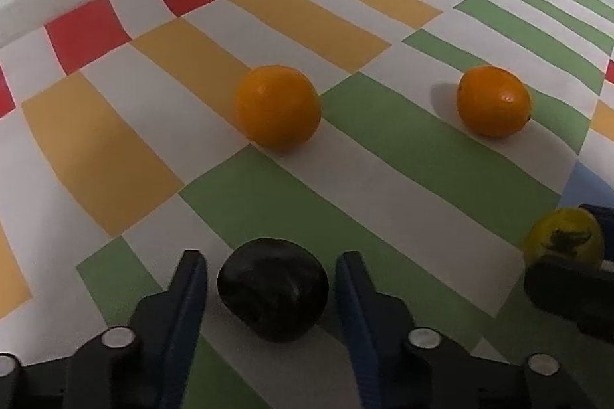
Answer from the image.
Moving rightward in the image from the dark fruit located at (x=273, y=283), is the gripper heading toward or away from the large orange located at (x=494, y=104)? toward
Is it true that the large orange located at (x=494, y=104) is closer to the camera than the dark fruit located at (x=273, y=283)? no
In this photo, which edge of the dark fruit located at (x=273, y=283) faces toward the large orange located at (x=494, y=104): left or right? right
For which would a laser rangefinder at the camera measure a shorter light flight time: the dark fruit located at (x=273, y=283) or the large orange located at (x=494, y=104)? the dark fruit
